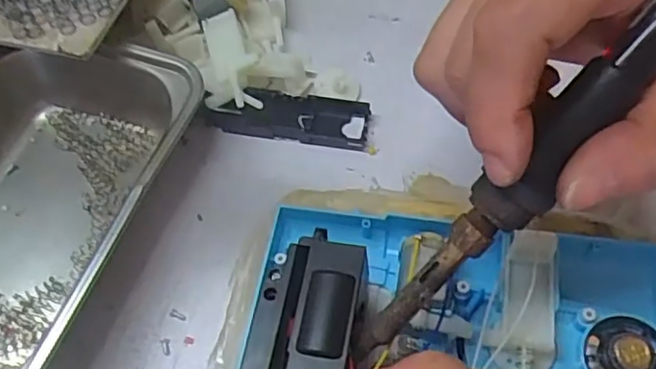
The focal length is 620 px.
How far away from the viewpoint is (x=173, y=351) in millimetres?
261

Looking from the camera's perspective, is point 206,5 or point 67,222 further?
point 206,5

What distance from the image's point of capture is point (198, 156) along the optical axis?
0.308 meters

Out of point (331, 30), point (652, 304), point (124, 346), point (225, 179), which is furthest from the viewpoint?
point (331, 30)

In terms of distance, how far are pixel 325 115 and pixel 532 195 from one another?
15.5 centimetres

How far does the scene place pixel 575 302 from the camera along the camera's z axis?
230mm

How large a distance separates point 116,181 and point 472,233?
0.599ft

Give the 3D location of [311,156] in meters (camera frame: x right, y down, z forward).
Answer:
(-0.008, -0.014, 0.307)

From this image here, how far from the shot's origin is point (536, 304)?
219mm

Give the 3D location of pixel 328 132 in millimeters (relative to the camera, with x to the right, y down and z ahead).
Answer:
(0, -27, 313)

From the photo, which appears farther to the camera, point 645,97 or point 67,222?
point 67,222

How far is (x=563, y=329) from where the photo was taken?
22.6cm

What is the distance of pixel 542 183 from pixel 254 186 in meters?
0.158

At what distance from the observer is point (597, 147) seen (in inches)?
6.62

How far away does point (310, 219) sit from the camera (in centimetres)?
24.8

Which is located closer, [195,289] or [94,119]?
[195,289]

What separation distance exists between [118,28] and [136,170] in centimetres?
8.7

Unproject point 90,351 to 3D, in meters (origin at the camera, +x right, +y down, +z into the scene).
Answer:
(-0.099, 0.070, 0.259)

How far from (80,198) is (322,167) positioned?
0.115 metres

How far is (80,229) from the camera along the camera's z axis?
0.281 meters

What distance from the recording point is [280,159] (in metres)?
0.306

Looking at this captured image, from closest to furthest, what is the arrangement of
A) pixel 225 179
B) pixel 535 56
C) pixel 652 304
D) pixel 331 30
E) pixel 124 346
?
pixel 535 56
pixel 652 304
pixel 124 346
pixel 225 179
pixel 331 30

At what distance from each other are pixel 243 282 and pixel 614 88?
5.87 inches
